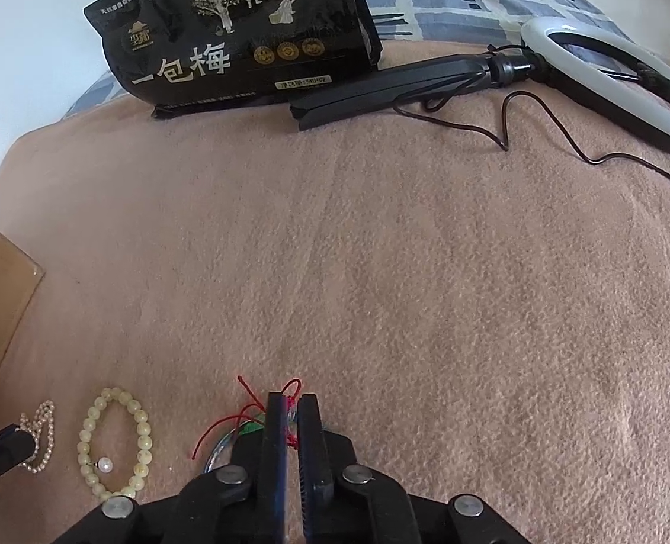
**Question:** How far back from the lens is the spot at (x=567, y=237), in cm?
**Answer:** ~17.7 centimetres

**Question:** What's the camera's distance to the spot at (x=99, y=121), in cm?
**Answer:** ~36.2 centimetres

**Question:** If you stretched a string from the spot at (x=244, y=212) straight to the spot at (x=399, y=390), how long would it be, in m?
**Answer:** ~0.143 metres

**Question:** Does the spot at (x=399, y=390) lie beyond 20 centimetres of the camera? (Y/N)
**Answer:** N

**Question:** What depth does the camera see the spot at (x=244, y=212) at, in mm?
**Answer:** ~224 millimetres

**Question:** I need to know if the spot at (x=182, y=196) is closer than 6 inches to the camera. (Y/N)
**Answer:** N

